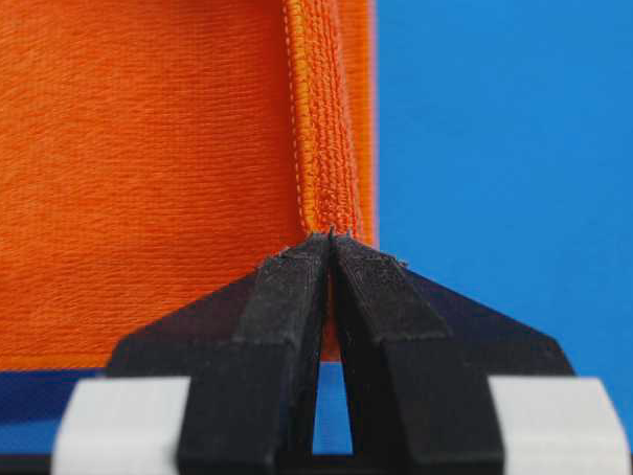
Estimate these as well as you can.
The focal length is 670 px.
**Let me know whether pixel column 138, row 256 is farther from the camera than 100 mm. (Y/N)**
Y

**The towel at column 136, row 170 — depth? Reply in plain English.**
It's about 204 mm away.

**Which is at a greater distance from the camera, pixel column 229, row 9 or pixel column 187, row 318? Reply in plain English.**
Pixel column 229, row 9 sits farther back.

**how far away is pixel column 449, row 29 from the camera in this shot
Reply in plain English.**
245 mm or so.

